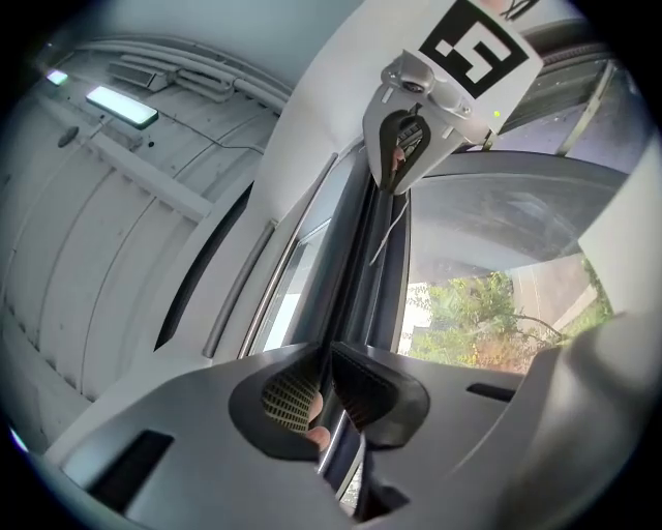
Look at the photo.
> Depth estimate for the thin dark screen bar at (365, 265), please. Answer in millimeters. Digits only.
171
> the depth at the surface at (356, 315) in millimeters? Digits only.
149
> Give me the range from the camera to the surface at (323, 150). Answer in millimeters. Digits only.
407
